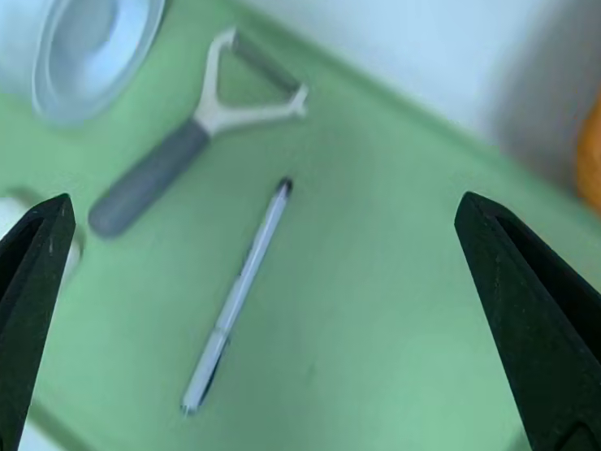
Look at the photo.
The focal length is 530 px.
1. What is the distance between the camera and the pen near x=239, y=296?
291mm.
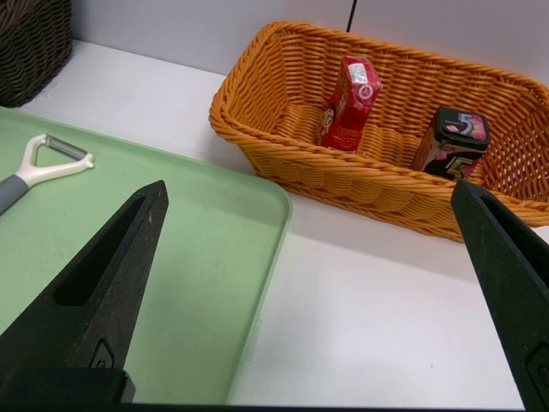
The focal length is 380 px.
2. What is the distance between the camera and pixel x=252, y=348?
268mm.
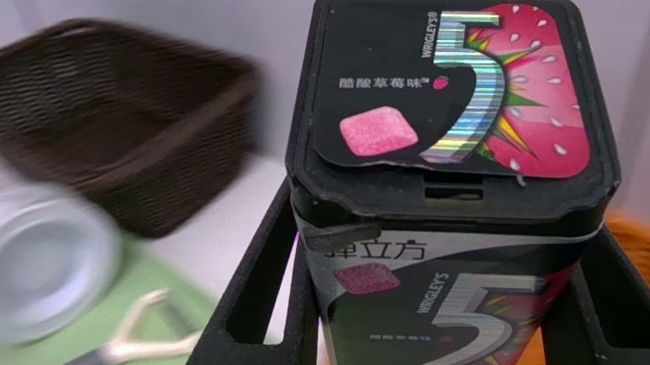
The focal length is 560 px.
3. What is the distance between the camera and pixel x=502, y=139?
79mm.
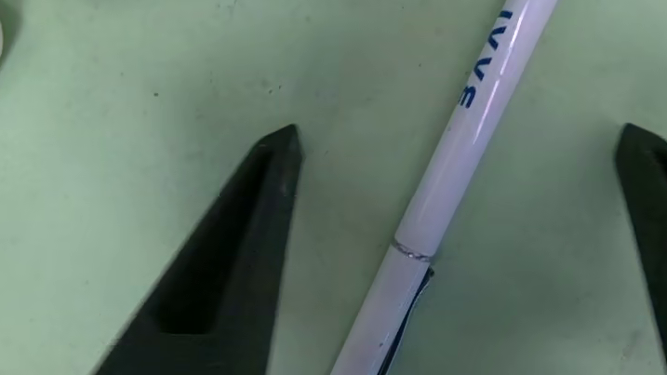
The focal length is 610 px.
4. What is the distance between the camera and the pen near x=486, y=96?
119mm.
